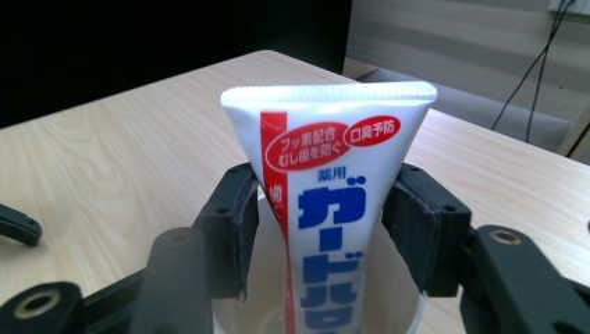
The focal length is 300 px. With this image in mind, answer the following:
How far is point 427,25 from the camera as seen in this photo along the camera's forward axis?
1295mm

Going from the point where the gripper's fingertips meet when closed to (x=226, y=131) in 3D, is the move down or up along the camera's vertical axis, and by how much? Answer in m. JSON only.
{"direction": "up", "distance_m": 0.049}

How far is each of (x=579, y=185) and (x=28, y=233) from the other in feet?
1.498

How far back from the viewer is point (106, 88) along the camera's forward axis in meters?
0.744

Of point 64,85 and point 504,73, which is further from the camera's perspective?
point 504,73

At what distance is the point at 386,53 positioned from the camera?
4.910 feet

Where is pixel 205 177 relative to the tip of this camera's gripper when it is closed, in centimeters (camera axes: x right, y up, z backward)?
(-9.5, -0.4, -18.1)

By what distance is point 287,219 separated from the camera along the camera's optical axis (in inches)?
3.24

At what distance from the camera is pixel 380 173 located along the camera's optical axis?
3.08 inches

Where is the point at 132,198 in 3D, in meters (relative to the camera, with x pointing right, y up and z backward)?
(-0.148, -0.029, -0.275)

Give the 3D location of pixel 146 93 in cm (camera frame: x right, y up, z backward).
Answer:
(-22.2, 10.9, -45.4)

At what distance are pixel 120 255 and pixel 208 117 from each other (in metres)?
0.210

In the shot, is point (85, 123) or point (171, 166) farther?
point (85, 123)

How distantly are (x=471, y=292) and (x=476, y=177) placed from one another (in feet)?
0.823

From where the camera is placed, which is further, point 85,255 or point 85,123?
point 85,123

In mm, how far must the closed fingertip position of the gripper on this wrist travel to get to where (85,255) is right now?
214

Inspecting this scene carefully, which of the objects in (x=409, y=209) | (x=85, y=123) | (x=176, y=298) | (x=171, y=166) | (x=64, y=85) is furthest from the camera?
(x=64, y=85)

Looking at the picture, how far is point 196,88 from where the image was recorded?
1.525 feet

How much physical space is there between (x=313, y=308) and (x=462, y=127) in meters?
0.331

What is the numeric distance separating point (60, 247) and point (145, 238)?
0.067 meters

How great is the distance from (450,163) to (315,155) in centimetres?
26.9

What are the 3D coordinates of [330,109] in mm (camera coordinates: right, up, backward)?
(8, 13, -71)

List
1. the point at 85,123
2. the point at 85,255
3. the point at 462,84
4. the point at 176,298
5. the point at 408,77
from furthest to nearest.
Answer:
the point at 408,77 > the point at 462,84 > the point at 85,123 > the point at 85,255 > the point at 176,298

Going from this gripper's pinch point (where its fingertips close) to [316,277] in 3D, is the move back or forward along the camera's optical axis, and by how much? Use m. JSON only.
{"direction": "back", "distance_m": 0.021}

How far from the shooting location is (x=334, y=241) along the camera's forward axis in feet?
0.281

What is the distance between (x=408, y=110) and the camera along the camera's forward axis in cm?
7.2

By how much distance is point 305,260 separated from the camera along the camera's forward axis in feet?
0.289
